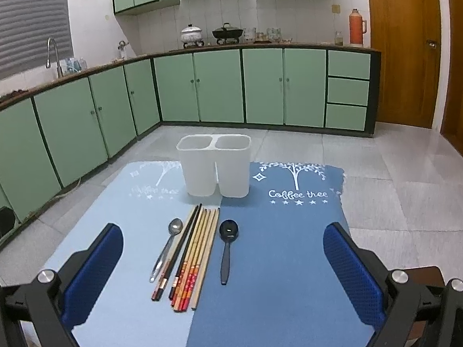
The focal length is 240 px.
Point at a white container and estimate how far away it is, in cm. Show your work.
Location: (232, 173)
Endpoints: (232, 134), (232, 197)
Span in pixels = 197 - 134 = 63 px
True span ~ 13.9 cm
Distance from the camera = focal length * true span / span in pixels = 240 * 13.9 / 63 = 53.0 cm
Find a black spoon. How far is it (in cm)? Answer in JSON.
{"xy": [228, 231], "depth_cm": 43.2}
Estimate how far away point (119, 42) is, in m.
2.37
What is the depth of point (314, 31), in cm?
209.9
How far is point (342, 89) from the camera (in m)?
1.80
